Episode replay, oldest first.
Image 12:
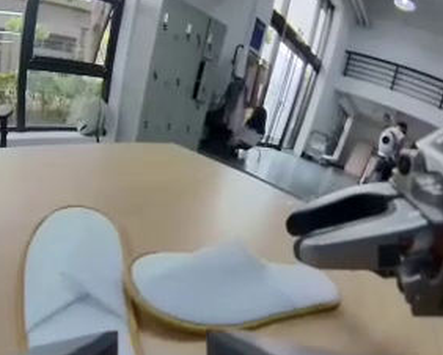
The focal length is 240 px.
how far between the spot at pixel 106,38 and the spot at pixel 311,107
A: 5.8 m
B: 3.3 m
A
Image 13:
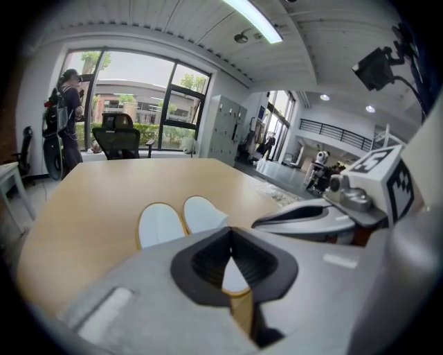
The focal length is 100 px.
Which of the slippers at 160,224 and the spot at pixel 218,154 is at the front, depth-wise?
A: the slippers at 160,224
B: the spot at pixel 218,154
A
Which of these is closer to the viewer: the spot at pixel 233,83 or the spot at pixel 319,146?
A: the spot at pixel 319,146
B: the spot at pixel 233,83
B
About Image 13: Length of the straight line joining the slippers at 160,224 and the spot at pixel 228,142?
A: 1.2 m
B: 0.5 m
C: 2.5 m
C
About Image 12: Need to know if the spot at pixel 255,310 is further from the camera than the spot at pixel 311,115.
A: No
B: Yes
A
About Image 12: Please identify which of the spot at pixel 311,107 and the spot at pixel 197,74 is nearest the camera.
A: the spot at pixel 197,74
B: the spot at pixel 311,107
A
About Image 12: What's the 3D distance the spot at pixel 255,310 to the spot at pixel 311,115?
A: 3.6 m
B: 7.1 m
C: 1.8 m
B
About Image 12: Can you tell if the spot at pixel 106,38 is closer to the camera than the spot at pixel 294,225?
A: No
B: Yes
A
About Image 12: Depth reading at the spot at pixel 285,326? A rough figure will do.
0.2 m.
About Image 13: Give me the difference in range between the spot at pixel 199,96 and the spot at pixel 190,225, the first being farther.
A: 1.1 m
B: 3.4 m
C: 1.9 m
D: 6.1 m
C
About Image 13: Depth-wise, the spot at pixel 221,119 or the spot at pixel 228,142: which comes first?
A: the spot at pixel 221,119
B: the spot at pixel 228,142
A
